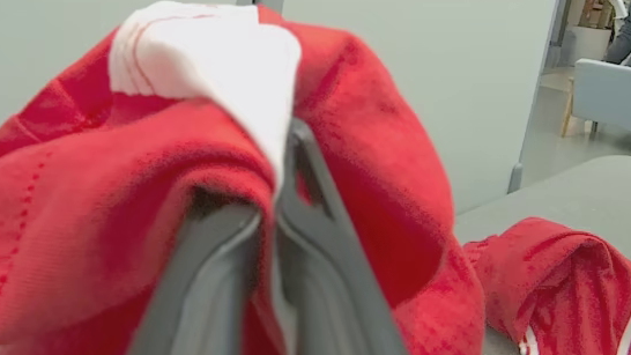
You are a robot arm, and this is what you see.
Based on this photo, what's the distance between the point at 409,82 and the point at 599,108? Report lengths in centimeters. 228.2
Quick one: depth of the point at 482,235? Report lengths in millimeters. 769
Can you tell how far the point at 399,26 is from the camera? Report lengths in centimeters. 99.9
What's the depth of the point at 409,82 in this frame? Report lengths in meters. 1.077
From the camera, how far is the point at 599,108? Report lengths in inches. 117.5
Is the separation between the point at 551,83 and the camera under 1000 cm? Yes.
